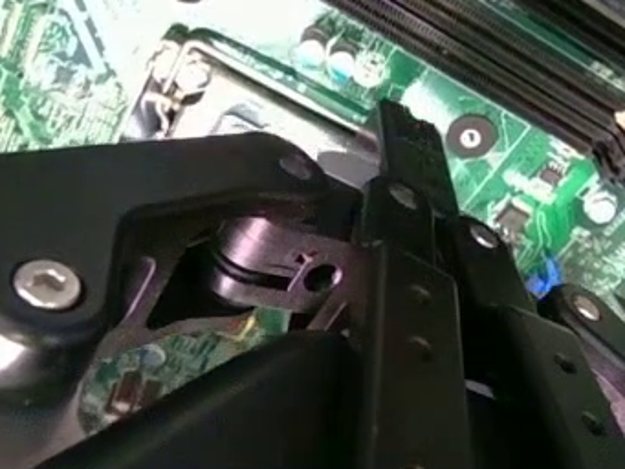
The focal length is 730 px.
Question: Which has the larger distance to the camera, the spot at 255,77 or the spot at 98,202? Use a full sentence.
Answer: Of the spot at 255,77 and the spot at 98,202, the one farther from the camera is the spot at 255,77.

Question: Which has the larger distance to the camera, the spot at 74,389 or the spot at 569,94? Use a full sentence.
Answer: Of the spot at 74,389 and the spot at 569,94, the one farther from the camera is the spot at 569,94.

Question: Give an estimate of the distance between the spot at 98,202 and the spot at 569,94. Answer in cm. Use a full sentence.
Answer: A string stretched from the spot at 98,202 to the spot at 569,94 would measure 11.3 cm.

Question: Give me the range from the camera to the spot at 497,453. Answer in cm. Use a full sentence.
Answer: From where the picture was taken, the spot at 497,453 is about 8.6 cm away.

